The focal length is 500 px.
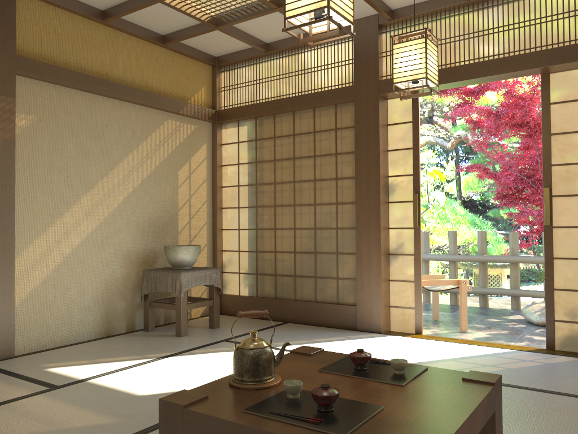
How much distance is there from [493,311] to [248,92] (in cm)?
411

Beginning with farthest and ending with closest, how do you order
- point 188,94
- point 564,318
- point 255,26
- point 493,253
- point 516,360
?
point 493,253 > point 188,94 > point 255,26 > point 564,318 > point 516,360

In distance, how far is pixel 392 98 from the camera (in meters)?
4.83

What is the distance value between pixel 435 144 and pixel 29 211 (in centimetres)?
829

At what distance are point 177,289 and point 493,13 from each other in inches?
143

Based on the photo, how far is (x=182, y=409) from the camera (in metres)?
1.79

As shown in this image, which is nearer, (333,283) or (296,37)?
(296,37)

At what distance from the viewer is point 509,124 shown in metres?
6.55

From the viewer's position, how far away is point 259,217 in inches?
220

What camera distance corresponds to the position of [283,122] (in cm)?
541

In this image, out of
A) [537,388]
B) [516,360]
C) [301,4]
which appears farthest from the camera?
[516,360]

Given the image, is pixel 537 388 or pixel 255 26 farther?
pixel 255 26

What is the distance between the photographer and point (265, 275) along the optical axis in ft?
18.1

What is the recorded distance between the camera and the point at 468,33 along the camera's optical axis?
14.2 ft

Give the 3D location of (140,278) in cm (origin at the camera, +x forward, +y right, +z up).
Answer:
(498, -147, -61)

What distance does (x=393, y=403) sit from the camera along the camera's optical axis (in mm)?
1816

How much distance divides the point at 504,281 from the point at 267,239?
6365 millimetres

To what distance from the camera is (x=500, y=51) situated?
4.18 m

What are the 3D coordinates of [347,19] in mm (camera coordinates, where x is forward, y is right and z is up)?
(2119, 247, 835)

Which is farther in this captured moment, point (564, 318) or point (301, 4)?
point (564, 318)

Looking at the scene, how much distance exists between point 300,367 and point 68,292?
2.83m

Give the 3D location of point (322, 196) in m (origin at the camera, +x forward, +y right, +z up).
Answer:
(5.13, 0.34, 0.21)

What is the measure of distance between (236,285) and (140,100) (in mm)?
2273
